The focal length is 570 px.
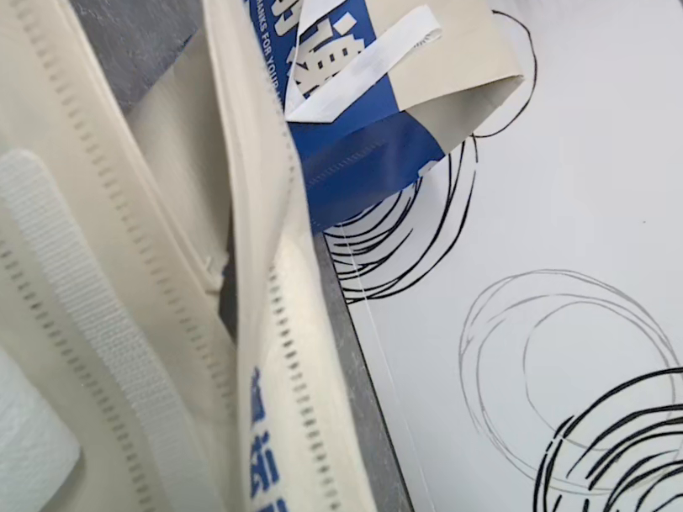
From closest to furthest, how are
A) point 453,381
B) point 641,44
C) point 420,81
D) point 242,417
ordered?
point 242,417 → point 420,81 → point 641,44 → point 453,381

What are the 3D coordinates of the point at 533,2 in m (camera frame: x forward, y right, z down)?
(0.588, 0.183, -0.234)

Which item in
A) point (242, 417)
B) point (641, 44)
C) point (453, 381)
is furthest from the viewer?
point (453, 381)

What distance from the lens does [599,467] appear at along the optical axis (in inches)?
23.12

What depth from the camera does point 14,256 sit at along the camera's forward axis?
0.290 ft

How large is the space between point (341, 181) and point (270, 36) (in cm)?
12.6

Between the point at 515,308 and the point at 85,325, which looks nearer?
the point at 85,325

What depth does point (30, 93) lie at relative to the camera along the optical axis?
0.08 metres

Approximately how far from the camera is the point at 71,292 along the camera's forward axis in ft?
0.29

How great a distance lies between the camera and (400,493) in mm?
615

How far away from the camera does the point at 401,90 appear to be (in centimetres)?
39.9

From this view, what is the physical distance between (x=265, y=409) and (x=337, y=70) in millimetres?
358

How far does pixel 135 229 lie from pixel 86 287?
1.3 cm

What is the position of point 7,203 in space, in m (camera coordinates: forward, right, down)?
(0.087, -0.057, -0.008)

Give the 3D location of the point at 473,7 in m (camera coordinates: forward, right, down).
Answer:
(0.413, 0.089, -0.164)

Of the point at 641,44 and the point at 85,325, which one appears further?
the point at 641,44

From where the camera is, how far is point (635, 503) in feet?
1.89

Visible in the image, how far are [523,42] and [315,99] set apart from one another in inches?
11.21

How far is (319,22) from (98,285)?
38.4 centimetres

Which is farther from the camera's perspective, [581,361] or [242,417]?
[581,361]

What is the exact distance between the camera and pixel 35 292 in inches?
3.50

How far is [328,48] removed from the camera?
1.389 feet

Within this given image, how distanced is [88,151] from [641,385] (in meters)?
0.58
